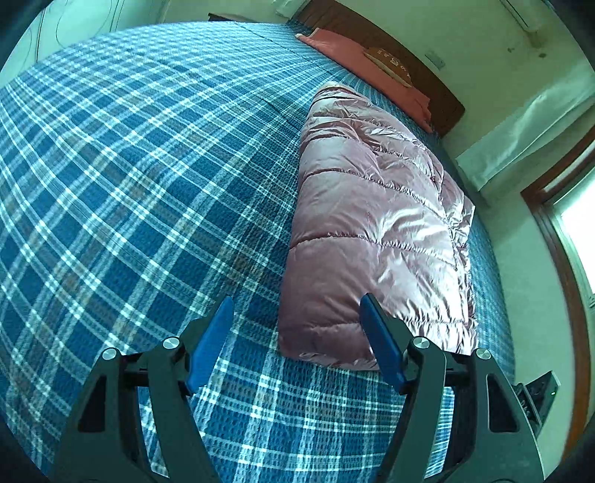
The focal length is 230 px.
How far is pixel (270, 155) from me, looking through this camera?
Close to 26.2 centimeters.
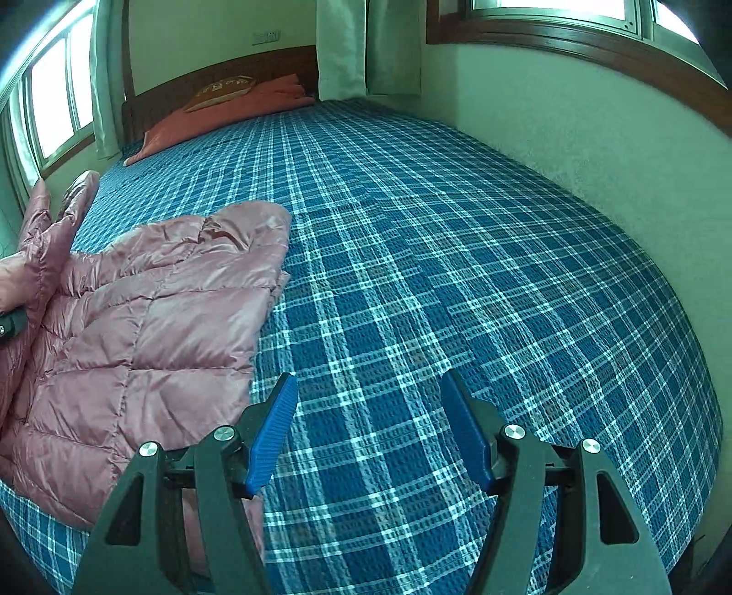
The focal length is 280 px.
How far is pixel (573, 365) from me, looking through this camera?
Close to 17.0 centimeters.
